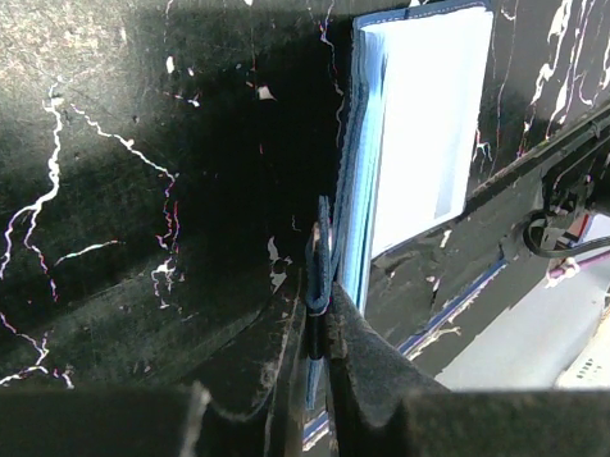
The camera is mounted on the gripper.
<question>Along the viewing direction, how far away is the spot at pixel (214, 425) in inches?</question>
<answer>It's 1.7 in away.</answer>
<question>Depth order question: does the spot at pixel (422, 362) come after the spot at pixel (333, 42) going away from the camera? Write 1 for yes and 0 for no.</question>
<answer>1</answer>
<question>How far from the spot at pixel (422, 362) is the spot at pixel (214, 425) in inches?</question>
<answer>Somewhere around 12.6 in.</answer>
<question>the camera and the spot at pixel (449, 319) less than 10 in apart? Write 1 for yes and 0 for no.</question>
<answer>0</answer>
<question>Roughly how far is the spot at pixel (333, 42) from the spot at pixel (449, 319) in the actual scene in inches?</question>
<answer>8.7 in or so.</answer>
